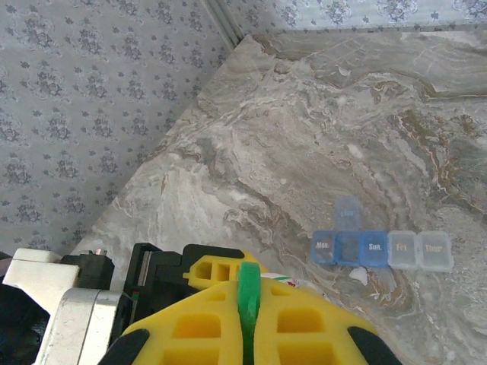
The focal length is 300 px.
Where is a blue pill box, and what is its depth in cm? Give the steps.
Pixel: (373, 252)
Endpoints: (373, 231), (373, 267)
Apparent span = 267 - 231 = 36 px
Physical span ≈ 4.0 cm
Distance from the camera = focal length · physical span / apparent span = 300 · 4.0 / 36 = 33.3 cm
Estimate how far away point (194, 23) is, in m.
0.733
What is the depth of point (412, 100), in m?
0.431
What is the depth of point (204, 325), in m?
0.072
